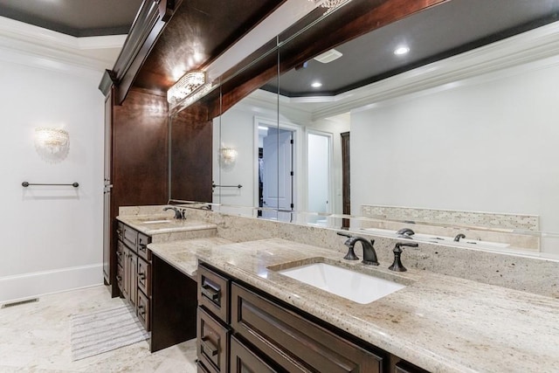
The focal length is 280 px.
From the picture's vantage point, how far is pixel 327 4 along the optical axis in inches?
62.8

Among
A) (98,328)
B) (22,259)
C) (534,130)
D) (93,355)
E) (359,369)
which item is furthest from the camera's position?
(22,259)

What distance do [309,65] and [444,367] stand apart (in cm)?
171

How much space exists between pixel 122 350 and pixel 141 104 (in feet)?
8.23

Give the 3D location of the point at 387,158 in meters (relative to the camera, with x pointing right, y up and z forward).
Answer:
(0.53, 0.14, 1.36)

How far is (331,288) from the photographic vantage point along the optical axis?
1244 mm

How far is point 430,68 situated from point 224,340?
1458 millimetres

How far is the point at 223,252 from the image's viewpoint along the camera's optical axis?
1416 mm

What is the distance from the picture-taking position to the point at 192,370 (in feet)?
6.07

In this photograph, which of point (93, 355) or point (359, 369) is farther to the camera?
point (93, 355)

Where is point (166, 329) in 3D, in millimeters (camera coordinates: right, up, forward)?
(-856, -1084, 2086)

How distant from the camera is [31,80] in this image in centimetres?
304

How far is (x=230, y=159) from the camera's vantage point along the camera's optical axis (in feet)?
8.68

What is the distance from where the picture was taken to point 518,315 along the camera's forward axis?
71 cm

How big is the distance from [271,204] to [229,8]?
1.40 meters

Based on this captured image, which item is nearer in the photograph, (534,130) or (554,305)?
(554,305)

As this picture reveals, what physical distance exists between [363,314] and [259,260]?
2.07 ft

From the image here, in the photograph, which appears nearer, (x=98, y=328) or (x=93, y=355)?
(x=93, y=355)

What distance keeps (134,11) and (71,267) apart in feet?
9.58

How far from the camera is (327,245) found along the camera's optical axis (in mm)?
1503

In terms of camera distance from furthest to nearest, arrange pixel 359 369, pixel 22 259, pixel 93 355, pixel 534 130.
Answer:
1. pixel 22 259
2. pixel 93 355
3. pixel 534 130
4. pixel 359 369

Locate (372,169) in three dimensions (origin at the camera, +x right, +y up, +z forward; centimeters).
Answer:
(48, 9, 142)

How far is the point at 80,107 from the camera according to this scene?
10.9 feet
